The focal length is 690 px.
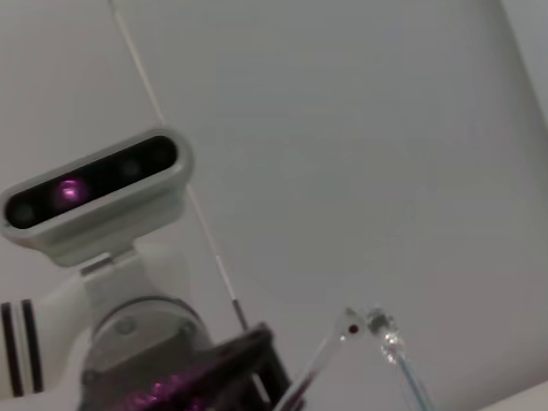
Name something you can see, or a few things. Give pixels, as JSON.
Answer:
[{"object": "glasses", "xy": [380, 330]}]

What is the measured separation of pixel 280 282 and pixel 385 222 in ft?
0.432

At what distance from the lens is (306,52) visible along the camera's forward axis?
72.7 centimetres

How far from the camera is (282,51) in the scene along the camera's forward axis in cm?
72.3

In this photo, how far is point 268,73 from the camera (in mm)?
724

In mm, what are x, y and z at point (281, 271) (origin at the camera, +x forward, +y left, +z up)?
(752, -8, -71)

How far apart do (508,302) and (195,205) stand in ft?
1.209

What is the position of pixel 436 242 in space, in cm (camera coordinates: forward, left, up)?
(77.0, -18.1, -4.1)

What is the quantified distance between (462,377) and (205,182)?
1.192 feet

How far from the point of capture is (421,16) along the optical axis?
0.738 meters

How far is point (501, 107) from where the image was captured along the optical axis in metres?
0.760

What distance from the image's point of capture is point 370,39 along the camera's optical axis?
73.4 centimetres

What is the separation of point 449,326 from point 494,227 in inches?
4.80

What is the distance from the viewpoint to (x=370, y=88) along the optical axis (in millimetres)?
740

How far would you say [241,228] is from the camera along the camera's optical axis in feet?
2.431
